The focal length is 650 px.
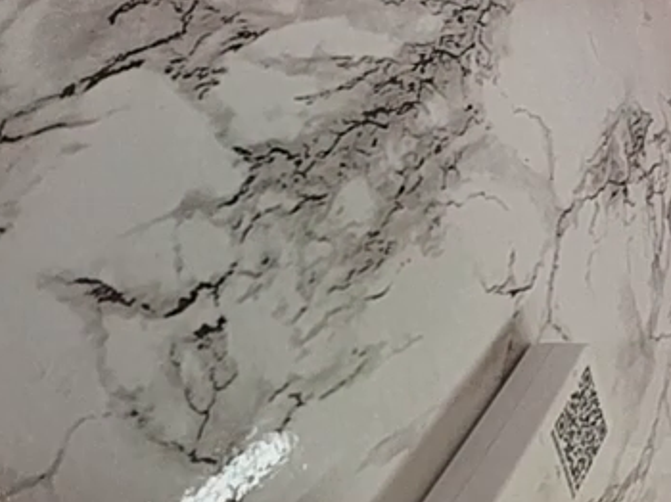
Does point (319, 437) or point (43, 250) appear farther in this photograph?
point (319, 437)

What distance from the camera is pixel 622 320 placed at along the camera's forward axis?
24.1cm

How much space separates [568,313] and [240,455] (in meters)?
0.134

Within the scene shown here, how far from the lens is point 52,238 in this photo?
94 mm

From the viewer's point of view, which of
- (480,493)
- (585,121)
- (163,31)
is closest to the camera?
(163,31)

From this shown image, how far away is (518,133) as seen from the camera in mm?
193

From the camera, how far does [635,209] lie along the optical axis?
0.261 m

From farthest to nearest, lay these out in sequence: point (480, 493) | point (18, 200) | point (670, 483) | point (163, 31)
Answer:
point (670, 483) > point (480, 493) > point (163, 31) > point (18, 200)

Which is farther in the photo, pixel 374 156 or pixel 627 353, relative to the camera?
pixel 627 353

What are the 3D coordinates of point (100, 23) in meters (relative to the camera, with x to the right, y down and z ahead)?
(-0.040, -0.039, 0.102)

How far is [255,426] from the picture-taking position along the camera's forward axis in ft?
0.381

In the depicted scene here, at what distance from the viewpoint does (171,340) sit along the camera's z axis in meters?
0.106

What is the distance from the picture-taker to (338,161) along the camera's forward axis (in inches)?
5.43

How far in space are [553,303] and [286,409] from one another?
0.365 ft

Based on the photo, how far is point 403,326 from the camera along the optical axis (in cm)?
14.7

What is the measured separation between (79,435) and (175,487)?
0.066ft

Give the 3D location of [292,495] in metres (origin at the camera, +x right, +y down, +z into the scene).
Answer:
(-0.009, 0.047, 0.120)

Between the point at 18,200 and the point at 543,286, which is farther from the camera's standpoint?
the point at 543,286

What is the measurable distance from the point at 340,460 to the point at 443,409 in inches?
1.43

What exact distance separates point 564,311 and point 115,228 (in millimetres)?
152

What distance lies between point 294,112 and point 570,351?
0.099 meters

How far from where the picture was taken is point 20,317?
0.292 feet

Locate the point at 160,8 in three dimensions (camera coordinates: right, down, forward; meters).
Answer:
(-0.032, -0.044, 0.110)
